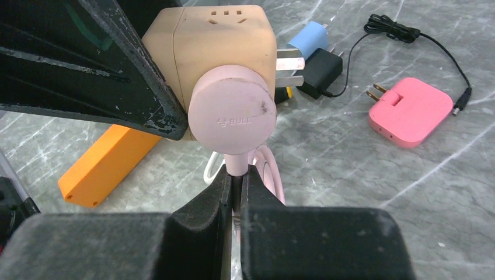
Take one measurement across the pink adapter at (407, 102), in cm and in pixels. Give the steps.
Actual size ≈ 6.9 cm
Edges: (385, 137), (421, 81)
Size in pixels = √((421 − 385)² + (137 − 81)²) = 67 px
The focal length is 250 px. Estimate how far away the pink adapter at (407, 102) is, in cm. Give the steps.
Distance = focal length × actual size ÷ size in pixels = 250 × 6.9 ÷ 67 = 25.7 cm
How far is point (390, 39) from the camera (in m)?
0.305
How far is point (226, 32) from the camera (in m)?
0.107
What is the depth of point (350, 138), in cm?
26.9
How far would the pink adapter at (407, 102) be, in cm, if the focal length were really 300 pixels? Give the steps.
Distance = focal length × actual size ÷ size in pixels = 300 × 6.9 ÷ 67 = 30.9 cm
